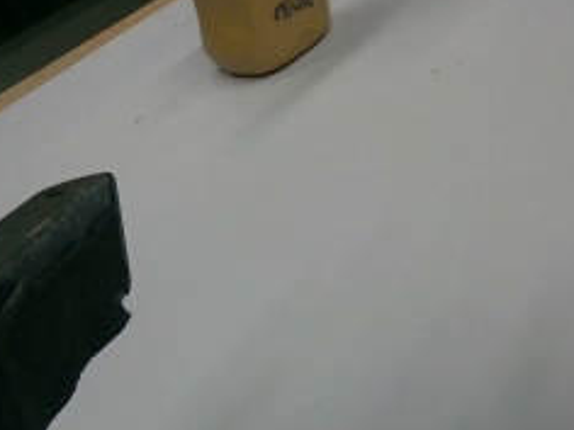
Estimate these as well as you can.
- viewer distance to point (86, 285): 8.7cm
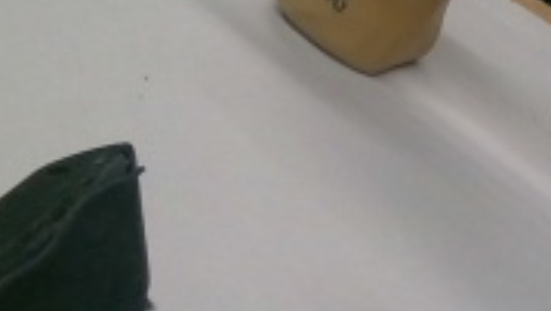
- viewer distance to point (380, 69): 31.4cm
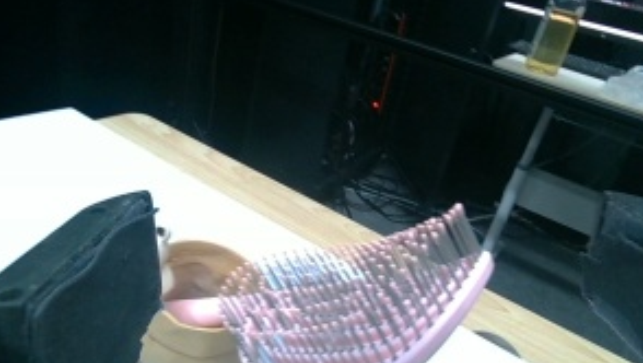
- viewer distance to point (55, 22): 117.8cm
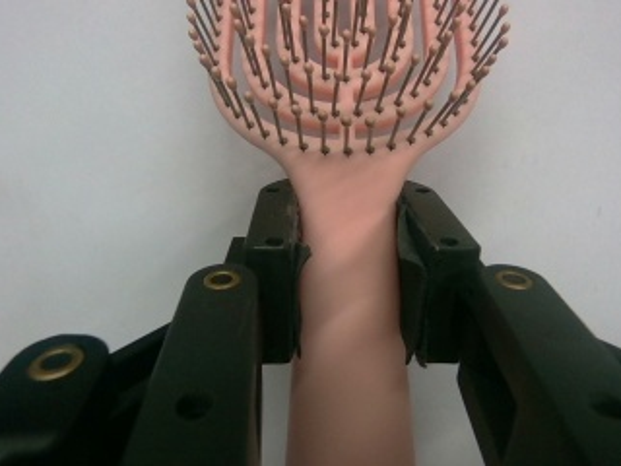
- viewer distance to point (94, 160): 13.9cm
